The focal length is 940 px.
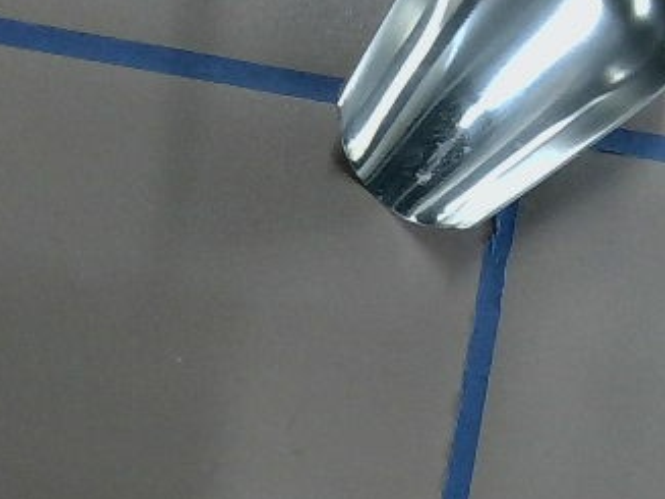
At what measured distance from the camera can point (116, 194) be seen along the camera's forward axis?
0.365 metres

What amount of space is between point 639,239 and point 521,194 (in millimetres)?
49

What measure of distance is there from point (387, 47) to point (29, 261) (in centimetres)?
15.8

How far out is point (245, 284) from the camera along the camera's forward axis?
363 mm

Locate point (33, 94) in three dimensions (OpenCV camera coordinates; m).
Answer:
(-0.114, -0.059, 0.366)

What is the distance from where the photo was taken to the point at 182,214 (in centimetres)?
36.4

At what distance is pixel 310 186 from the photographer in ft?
1.201

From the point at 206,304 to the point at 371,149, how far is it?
0.086 meters

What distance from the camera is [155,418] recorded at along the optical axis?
35.9 centimetres

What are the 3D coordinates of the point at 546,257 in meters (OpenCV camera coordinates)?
(0.083, 0.003, 0.365)

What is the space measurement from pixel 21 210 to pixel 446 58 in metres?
0.170

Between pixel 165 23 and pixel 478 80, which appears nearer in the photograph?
pixel 478 80

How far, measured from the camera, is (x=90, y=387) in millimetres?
360

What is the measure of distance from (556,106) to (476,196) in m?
0.042

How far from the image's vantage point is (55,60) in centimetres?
36.7

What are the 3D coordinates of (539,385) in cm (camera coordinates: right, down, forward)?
(8.1, 5.3, 36.2)

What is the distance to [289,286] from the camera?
36.3cm

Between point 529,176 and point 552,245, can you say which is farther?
point 552,245

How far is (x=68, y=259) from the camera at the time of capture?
0.363 metres

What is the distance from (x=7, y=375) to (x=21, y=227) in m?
0.057
